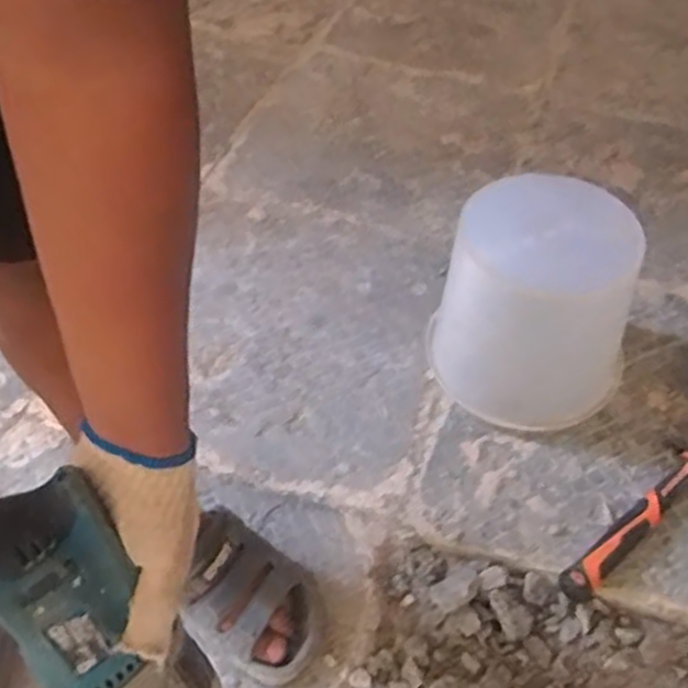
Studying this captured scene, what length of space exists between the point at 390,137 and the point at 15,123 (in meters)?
1.13

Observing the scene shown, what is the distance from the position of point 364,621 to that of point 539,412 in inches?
13.14

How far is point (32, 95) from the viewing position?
35.1 centimetres

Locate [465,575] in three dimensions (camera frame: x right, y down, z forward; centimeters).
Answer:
(13.8, 26.1, 88.2)

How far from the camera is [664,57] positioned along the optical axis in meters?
1.69

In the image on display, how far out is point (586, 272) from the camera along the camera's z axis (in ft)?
2.90

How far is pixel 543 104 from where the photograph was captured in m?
1.54

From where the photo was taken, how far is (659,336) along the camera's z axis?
3.611ft

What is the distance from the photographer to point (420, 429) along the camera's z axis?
39.94 inches

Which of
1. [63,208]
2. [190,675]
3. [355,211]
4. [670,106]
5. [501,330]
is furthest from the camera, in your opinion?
[670,106]

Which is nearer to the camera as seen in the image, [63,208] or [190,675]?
[63,208]

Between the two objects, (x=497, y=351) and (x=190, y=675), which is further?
(x=497, y=351)

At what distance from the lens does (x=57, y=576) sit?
467 mm

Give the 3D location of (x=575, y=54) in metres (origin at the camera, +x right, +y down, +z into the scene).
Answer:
(0.565, -0.708, 1.845)

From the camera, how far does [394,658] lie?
33.67 inches

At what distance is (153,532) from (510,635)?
1.686 ft

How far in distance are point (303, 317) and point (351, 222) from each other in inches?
8.79

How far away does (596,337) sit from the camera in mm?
900

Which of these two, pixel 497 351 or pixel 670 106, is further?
pixel 670 106

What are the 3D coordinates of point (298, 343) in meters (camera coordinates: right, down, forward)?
(-0.063, -0.001, 1.100)

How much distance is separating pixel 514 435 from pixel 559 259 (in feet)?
0.81

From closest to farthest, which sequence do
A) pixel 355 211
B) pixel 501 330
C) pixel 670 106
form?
pixel 501 330 < pixel 355 211 < pixel 670 106

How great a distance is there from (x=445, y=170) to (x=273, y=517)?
729mm
